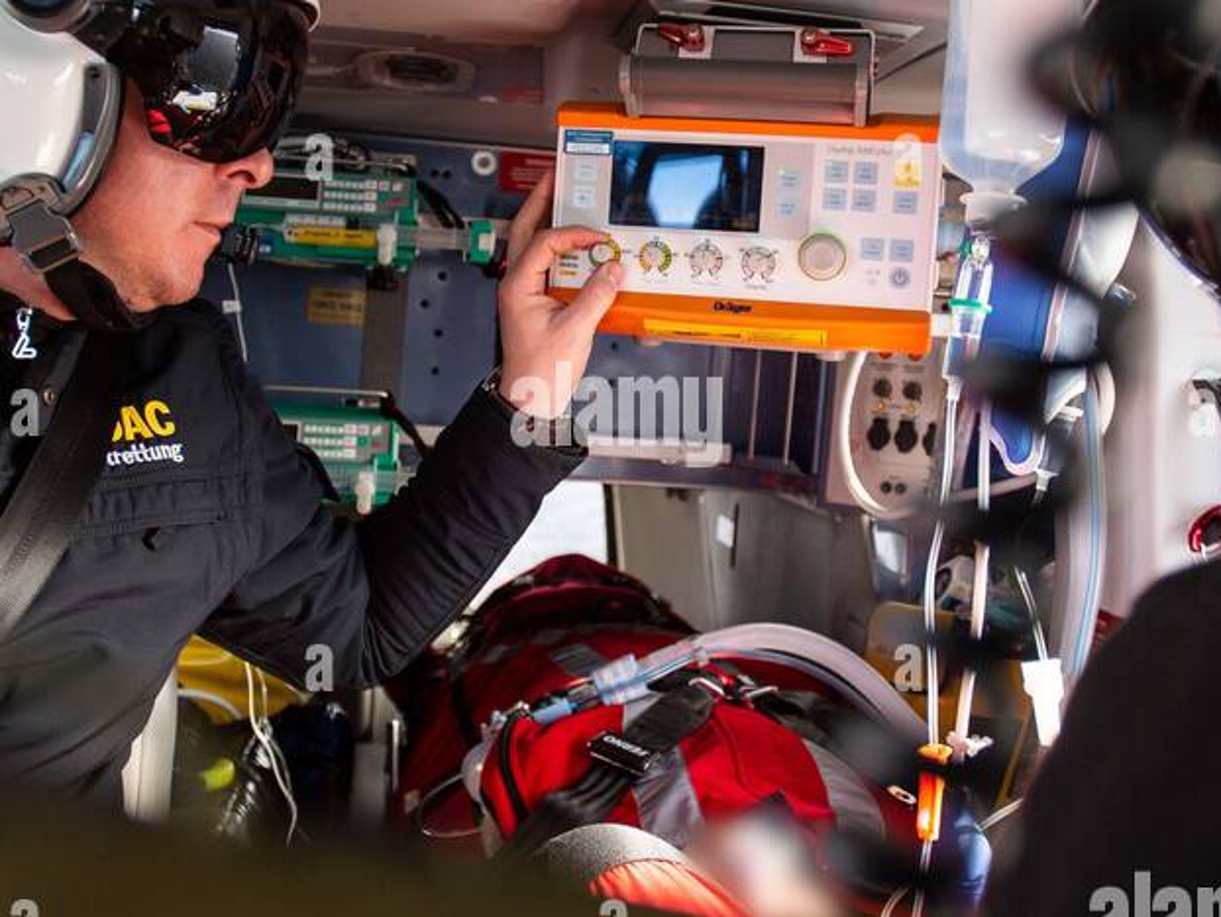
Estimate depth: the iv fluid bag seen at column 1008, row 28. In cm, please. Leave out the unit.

113

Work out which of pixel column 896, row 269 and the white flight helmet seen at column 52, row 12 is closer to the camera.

white flight helmet seen at column 52, row 12

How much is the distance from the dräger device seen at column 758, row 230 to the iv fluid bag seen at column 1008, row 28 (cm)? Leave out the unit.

22

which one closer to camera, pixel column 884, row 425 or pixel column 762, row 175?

pixel column 762, row 175

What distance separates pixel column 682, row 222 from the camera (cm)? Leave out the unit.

121

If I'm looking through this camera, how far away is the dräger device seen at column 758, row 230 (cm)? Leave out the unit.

121

